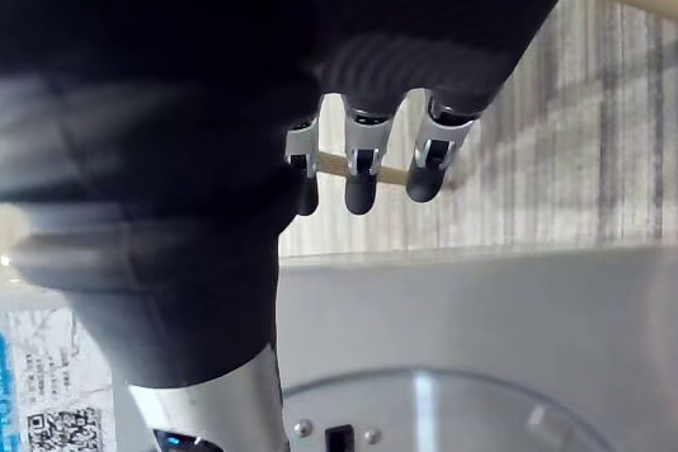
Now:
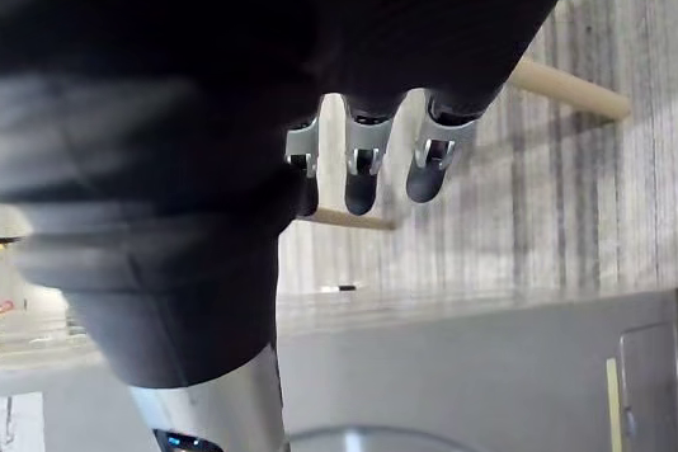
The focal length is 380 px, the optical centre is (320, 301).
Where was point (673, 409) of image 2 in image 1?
out of view
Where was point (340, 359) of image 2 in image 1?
[412, 294]
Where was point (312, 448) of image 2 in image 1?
[381, 388]
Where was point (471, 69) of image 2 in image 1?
on the gripper
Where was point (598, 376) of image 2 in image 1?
out of view
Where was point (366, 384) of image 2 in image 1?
[440, 322]
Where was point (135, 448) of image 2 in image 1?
hidden
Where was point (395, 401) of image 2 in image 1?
[472, 344]
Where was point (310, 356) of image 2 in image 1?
[379, 288]
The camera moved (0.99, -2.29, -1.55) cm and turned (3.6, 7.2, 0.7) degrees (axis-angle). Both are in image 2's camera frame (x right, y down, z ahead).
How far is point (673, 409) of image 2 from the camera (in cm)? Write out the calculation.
In image 1: out of view, so can't triangulate
Depth ≈ 34.4 cm
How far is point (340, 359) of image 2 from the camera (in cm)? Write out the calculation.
In image 1: (412, 294)
Lens distortion: small
With the camera's turn undone = (412, 294) rotated by (-3.6, -7.2, -0.7) degrees = (363, 317)
Disparity in y = 317 - 359 = -42 px
Pixels from centre = 317 - 301 = 16 px
Depth = (focal length * move down - pixels from centre * move ahead) / disparity = (380 * (-2.29) - 16 * (-1.55)) / (-42) = (-870.2 - (-24.8)) / (-42) = -845.4 / (-42) = 20.1 cm
